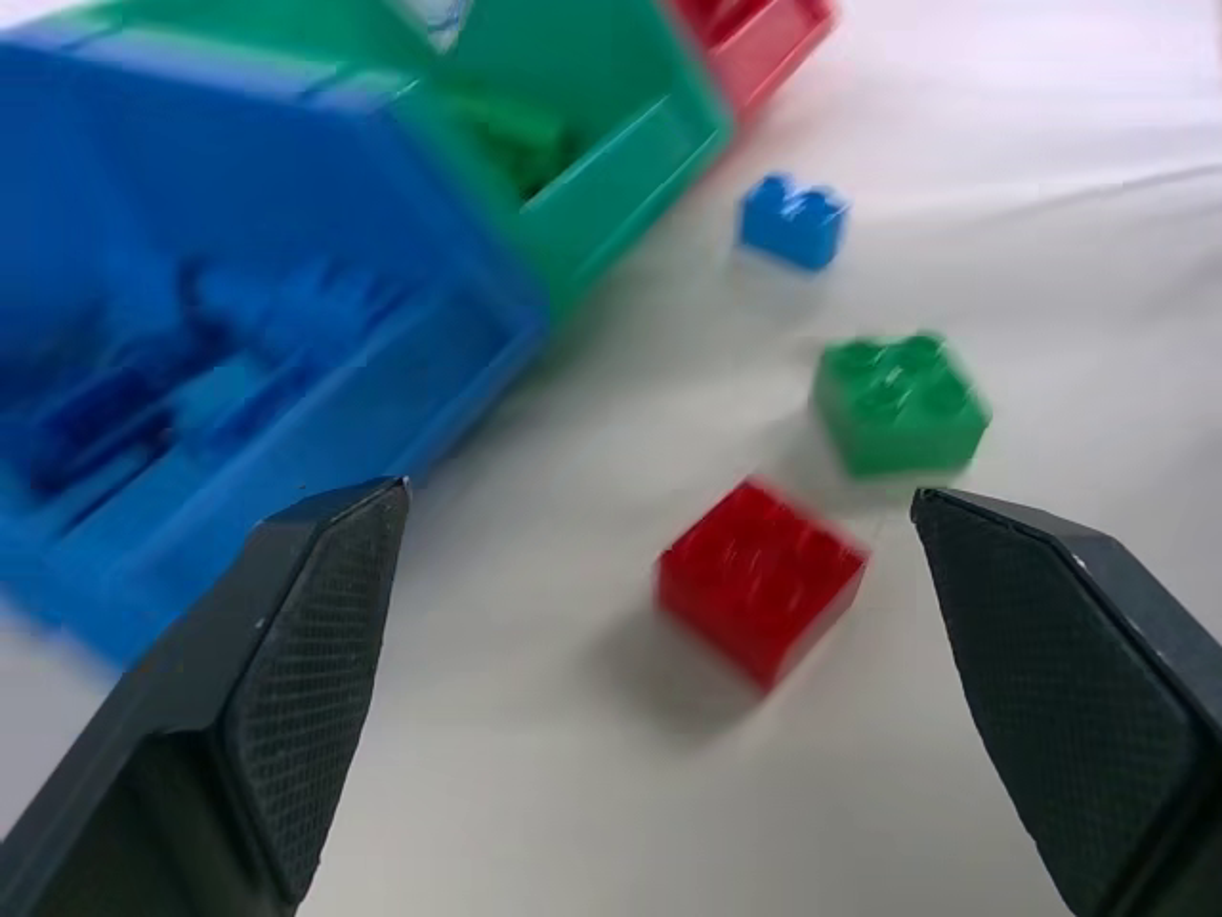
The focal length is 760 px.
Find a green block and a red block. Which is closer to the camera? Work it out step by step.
Green block: pixel (898, 402), depth ≈ 18.5 cm
Red block: pixel (757, 577), depth ≈ 15.5 cm
Comparison: 15.5 < 18.5
Closer: red block
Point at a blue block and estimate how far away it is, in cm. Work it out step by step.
Pixel: (795, 228)
Opposite edges: (741, 207), (841, 237)
Size in pixels = sqrt((841 - 741)^2 + (237 - 207)^2) = 104 px
True size ≈ 3.6 cm
Depth = focal length * true size / size in pixels = 760 * 3.6 / 104 = 26.3 cm
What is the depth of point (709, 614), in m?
0.157
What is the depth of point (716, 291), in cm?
26.0
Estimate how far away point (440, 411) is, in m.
0.176
